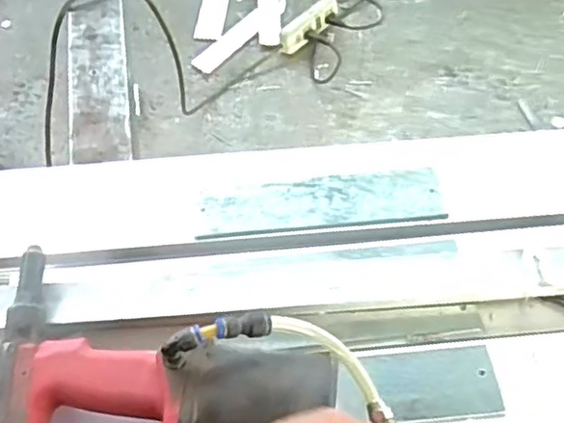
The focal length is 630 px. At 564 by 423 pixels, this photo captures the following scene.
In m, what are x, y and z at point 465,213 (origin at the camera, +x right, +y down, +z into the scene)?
(0.176, 0.002, 0.622)

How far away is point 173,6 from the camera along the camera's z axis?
153.6cm

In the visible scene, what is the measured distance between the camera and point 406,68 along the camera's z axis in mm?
1460

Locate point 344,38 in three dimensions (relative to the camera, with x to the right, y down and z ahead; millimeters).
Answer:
(143, -401, 1488)

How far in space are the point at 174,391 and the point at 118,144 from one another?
0.433 m

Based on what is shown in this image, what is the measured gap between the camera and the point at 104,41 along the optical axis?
2.883 ft

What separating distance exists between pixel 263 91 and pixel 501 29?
577 millimetres

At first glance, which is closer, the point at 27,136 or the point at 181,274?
the point at 181,274

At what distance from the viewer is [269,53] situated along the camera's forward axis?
4.762 feet

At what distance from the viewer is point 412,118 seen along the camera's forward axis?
1397 mm

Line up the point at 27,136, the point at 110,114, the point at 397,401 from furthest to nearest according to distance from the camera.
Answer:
the point at 27,136 → the point at 110,114 → the point at 397,401

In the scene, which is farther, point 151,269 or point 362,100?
point 362,100

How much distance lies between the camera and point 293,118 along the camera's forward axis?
1381 mm

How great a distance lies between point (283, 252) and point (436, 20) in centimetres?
110.2

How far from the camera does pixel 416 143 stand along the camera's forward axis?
68.4cm

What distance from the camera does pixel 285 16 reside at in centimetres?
152.6

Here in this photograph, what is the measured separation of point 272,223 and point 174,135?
78.9 centimetres

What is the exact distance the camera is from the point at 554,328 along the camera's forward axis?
57.5 cm

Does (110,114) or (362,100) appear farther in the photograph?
(362,100)

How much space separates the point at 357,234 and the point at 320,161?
100 mm

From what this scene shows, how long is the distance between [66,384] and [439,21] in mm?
1309

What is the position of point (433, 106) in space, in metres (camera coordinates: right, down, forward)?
(0.329, -0.229, 1.410)

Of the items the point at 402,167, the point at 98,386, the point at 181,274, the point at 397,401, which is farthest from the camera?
the point at 402,167
